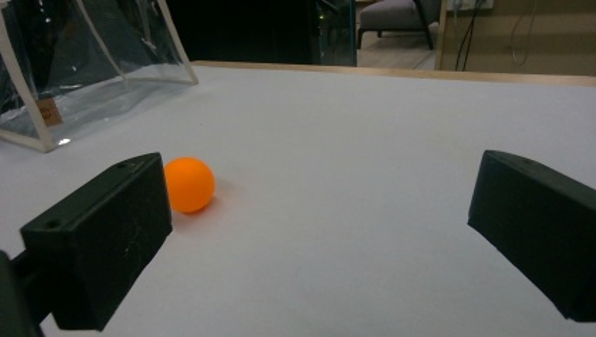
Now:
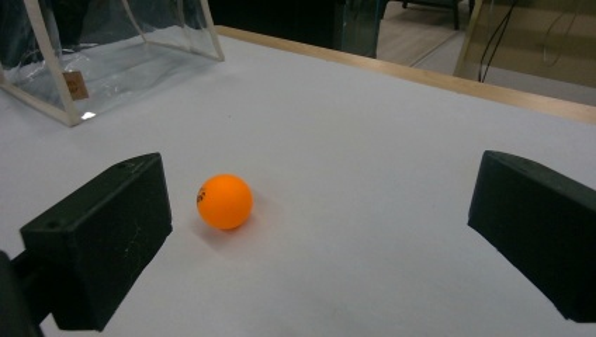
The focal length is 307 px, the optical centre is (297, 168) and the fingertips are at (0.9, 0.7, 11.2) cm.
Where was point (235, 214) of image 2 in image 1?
[195, 195]
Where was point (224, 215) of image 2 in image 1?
[183, 195]
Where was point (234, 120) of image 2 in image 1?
[206, 127]
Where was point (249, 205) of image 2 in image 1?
[211, 188]
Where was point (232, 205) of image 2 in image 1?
[192, 186]
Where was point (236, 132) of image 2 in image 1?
[208, 136]
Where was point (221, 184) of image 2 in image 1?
[180, 166]
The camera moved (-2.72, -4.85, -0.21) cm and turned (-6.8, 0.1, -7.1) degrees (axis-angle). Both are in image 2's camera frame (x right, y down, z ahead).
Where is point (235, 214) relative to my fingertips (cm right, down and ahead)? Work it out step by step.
Match in image 1: (195, 195)
Lens distortion: small
Without the rotation = (195, 195) rotated by (6.8, -0.1, 7.1) degrees = (194, 146)
Disparity in y = 146 - 214 = -68 px
Pixels from centre = 146 - 168 = -22 px
Depth = (focal length * move down - pixels from centre * move ahead) / disparity = (307 * (-4.85) - (-22) * (-0.21)) / (-68) = (-1488.95 - 4.62) / (-68) = -1493.57 / (-68) = 22.0 cm
Right of the camera = (x - centre x) * depth / focal length = (235 - 297) * 22.0 / 307 = -4.4 cm
Down from the camera = (y - centre y) * depth / focal length = (214 - 168) * 22.0 / 307 = 3.3 cm
Offset = (right, down, depth) - fingertips = (-4.4, 3.3, 22.0) - (0.9, 0.7, 11.2) = (-5.3, 2.6, 10.8) cm
Between the fingers? no
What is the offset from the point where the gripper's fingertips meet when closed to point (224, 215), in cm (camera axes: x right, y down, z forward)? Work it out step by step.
Match in image 1: (183, 195)
Lens distortion: small
Without the rotation = (183, 195) rotated by (6.8, -0.1, 7.1) degrees = (182, 144)
Disparity in y = 144 - 215 = -71 px
Pixels from centre = 144 - 168 = -24 px
Depth = (focal length * move down - pixels from centre * move ahead) / disparity = (307 * (-4.85) - (-24) * (-0.21)) / (-71) = (-1488.95 - 5.04) / (-71) = -1493.99 / (-71) = 21.0 cm
Right of the camera = (x - centre x) * depth / focal length = (224 - 297) * 21.0 / 307 = -5.0 cm
Down from the camera = (y - centre y) * depth / focal length = (215 - 168) * 21.0 / 307 = 3.2 cm
Offset = (right, down, depth) - fingertips = (-5.0, 3.2, 21.0) - (0.9, 0.7, 11.2) = (-5.9, 2.5, 9.8) cm
Between the fingers? no
